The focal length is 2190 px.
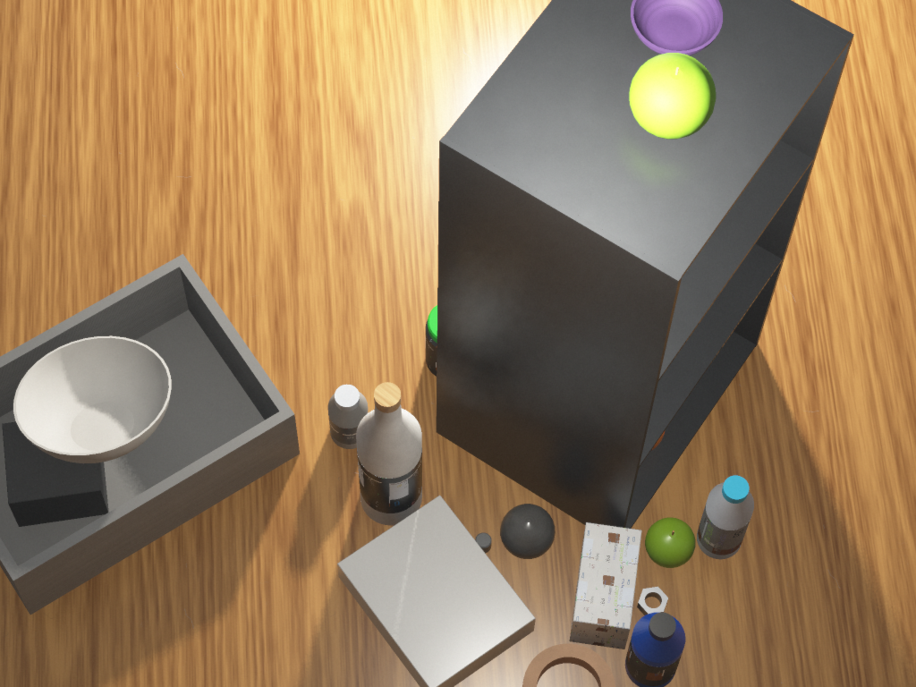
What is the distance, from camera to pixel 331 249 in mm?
2840

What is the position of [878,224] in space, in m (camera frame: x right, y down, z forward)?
(0.552, -0.155, 2.867)

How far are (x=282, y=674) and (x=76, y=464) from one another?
1.154 ft

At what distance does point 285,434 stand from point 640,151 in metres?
0.722

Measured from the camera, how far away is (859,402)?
9.035 feet

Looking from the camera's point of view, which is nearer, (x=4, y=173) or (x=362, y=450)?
(x=362, y=450)

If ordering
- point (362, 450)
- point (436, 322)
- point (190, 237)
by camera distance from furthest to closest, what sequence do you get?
point (190, 237), point (436, 322), point (362, 450)

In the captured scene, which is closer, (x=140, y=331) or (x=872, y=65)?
(x=140, y=331)

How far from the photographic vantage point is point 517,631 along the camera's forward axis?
2570 mm

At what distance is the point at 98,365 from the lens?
265.6 cm

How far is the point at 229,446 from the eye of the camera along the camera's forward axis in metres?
2.585

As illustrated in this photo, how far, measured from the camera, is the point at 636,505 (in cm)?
268.1

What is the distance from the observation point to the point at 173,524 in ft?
8.707

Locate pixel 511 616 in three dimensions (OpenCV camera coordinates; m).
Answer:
(0.063, 0.322, 2.574)

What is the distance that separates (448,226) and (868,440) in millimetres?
756

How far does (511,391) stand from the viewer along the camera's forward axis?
97.75 inches

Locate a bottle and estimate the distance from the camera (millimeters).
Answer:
(655, 650), 2484 millimeters

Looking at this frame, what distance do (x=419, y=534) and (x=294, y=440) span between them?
19.6 cm
